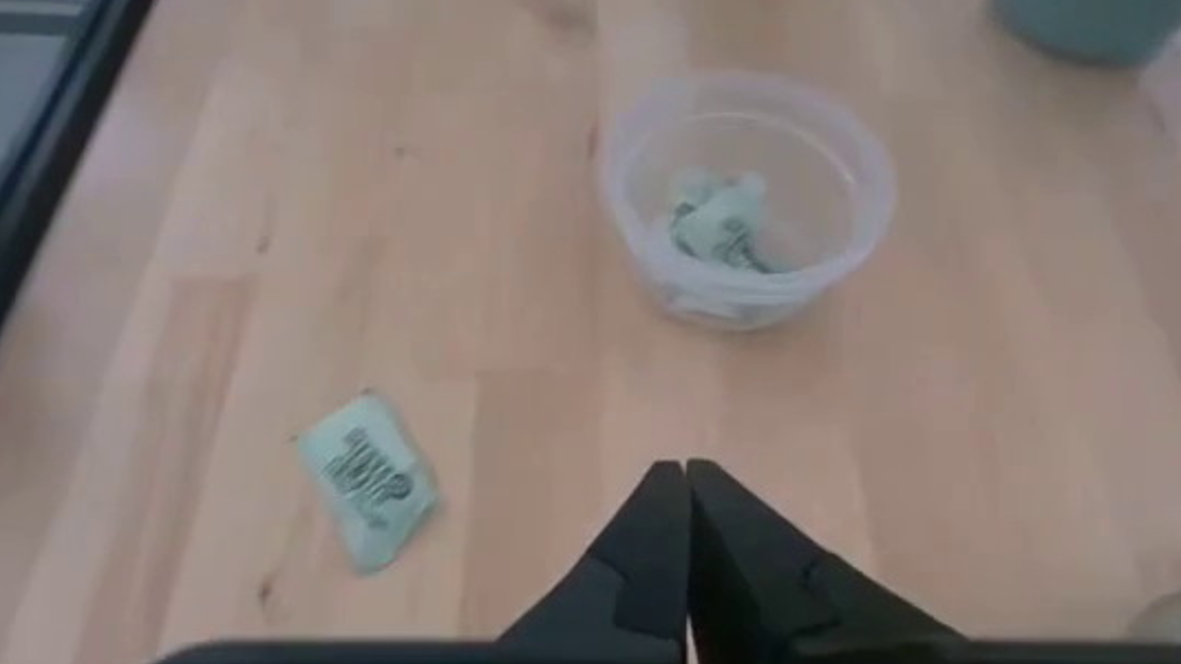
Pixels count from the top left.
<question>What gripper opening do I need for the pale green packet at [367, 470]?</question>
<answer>The true width of the pale green packet at [367, 470] is 3.4 centimetres.</answer>
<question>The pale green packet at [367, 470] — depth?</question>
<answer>The distance between the camera and the pale green packet at [367, 470] comes out to 25.2 centimetres.</answer>
